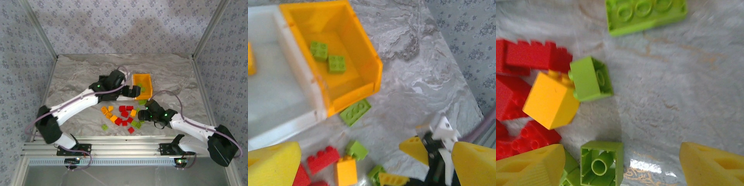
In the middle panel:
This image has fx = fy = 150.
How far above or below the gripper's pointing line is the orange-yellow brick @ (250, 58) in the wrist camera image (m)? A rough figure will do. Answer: 0.02 metres up
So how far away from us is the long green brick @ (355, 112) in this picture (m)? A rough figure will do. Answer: around 0.31 metres
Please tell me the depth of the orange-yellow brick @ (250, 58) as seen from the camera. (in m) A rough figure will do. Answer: around 0.22 metres
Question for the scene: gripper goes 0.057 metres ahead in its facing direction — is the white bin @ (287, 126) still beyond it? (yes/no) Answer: yes
